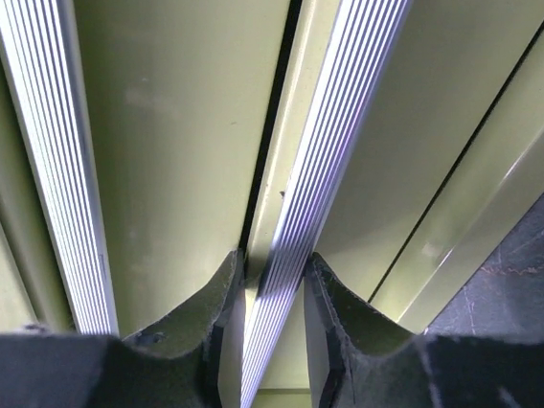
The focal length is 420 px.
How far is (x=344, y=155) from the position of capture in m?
0.110

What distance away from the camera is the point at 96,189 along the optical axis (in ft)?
0.363

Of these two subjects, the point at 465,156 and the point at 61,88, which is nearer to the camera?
the point at 61,88

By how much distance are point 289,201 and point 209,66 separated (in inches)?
1.64

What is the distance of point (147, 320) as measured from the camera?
169mm

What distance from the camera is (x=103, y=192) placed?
0.125 meters

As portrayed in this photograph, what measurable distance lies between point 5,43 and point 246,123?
0.056 m

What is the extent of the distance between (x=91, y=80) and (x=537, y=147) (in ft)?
0.384

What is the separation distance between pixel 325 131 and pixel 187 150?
0.040m

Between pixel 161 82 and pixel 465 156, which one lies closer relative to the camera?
pixel 161 82

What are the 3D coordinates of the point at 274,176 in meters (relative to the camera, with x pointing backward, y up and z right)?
(-0.116, 0.008, 0.001)

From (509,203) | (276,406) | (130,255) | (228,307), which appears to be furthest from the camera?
(276,406)

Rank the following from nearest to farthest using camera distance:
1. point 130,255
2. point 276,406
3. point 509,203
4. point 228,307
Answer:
point 228,307, point 509,203, point 130,255, point 276,406

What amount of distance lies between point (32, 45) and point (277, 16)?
52 millimetres

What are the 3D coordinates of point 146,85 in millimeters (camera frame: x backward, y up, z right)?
(-106, 30, -32)

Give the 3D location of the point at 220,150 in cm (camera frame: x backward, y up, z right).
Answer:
(-12.0, 1.5, -1.5)

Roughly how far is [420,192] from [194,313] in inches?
3.45

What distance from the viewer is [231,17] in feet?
0.318

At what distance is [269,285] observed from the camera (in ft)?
0.467

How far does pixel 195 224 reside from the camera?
13.8cm

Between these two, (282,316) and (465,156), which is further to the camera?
(282,316)

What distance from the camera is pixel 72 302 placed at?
13.9 centimetres

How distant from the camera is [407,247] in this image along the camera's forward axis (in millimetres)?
156
